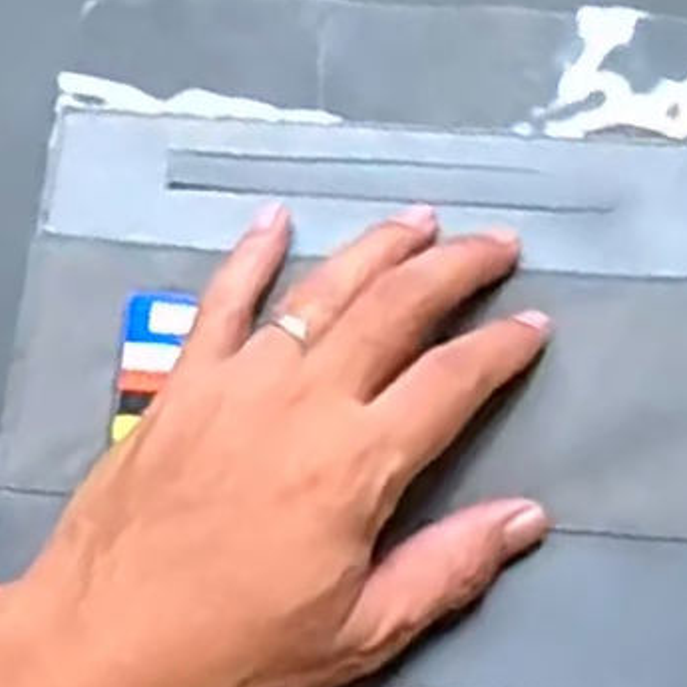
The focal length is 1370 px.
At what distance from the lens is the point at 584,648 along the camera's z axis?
394mm

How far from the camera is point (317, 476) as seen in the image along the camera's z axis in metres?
0.356

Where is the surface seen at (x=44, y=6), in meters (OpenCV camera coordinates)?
(-0.101, -0.114, 0.458)

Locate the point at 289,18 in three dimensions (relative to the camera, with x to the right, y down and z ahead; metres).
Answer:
(-0.018, -0.110, 0.460)

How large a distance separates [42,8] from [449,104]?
14.1cm

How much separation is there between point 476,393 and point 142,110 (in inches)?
5.93

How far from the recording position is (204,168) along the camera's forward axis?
44.0 centimetres

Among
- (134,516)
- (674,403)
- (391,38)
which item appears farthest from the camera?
(391,38)

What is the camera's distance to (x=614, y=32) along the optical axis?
0.448m

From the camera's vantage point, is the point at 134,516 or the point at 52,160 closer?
the point at 134,516

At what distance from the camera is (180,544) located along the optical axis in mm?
354

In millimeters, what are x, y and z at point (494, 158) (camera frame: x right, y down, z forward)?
(48, -59, 431)

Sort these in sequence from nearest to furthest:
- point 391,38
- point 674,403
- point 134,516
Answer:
point 134,516 < point 674,403 < point 391,38

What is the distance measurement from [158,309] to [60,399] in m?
0.041

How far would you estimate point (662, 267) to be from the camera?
0.420 metres

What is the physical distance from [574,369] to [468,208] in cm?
6.0

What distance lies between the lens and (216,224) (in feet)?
1.433

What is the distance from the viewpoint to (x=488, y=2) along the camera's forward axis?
0.459 metres

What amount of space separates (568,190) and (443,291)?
62 mm

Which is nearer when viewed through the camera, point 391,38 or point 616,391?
point 616,391

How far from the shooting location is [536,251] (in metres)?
0.422

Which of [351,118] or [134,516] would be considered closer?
[134,516]

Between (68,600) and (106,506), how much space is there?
0.030 meters
